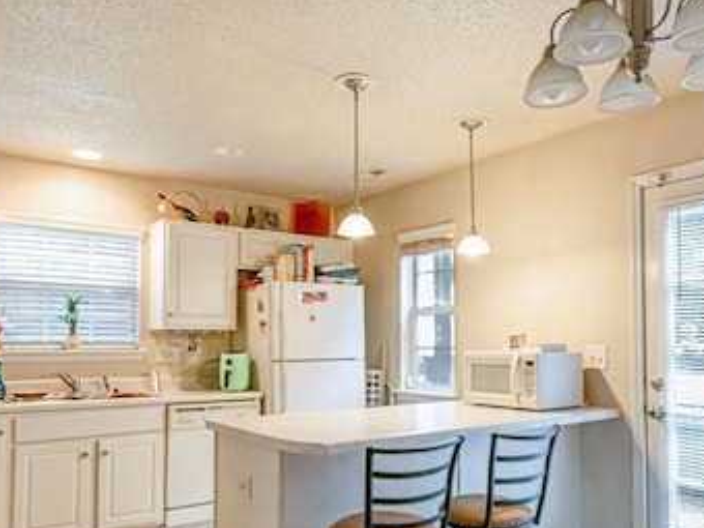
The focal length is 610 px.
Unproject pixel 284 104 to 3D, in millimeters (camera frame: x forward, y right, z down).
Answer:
(3429, -343, -829)

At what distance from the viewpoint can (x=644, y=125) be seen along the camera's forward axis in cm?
327

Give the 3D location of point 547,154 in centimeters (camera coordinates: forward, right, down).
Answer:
(381, 122, -67)

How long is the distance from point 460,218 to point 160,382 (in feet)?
8.46

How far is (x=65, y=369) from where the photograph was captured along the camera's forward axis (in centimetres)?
442

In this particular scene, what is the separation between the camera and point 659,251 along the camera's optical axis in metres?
3.09

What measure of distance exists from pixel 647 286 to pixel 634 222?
35cm

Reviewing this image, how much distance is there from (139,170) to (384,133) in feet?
6.42

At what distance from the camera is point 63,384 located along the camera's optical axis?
437 centimetres

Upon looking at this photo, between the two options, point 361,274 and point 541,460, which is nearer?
point 541,460

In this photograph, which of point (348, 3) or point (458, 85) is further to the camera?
point (458, 85)

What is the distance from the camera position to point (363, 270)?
5.36 metres

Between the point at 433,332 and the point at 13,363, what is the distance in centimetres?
293

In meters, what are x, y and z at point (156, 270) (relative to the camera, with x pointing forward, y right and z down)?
(4.73, -1.44, 0.07)

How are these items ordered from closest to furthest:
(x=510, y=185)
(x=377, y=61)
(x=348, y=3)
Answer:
(x=348, y=3) → (x=377, y=61) → (x=510, y=185)

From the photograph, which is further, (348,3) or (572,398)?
(572,398)

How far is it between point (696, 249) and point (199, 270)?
11.1 ft

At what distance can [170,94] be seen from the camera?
334 cm

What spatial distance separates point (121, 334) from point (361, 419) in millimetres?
2617

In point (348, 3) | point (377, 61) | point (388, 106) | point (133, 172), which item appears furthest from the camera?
point (133, 172)

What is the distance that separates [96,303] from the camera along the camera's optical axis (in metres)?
4.65

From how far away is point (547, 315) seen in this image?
3.67 metres

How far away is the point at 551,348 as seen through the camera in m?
3.21
